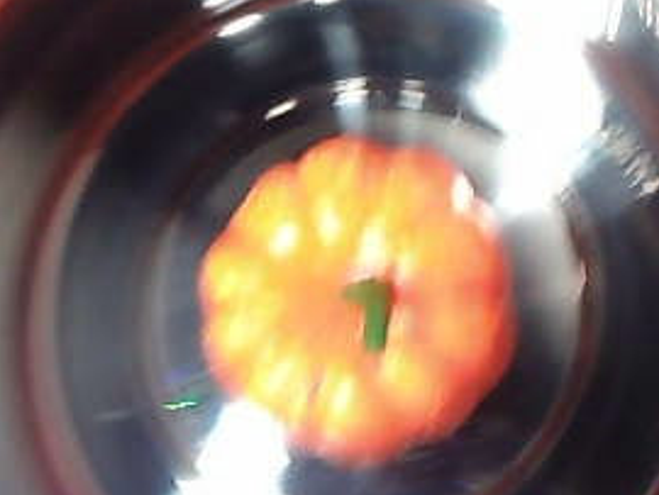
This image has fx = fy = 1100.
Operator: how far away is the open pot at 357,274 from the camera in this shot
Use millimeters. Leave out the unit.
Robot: 249
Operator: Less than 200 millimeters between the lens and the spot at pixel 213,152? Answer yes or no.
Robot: No.
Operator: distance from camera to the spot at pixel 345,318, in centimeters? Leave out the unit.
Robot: 24.8
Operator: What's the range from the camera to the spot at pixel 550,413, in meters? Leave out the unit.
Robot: 0.310
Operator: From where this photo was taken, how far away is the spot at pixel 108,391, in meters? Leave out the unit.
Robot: 0.304
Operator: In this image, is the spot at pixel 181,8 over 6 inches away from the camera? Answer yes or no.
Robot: Yes.
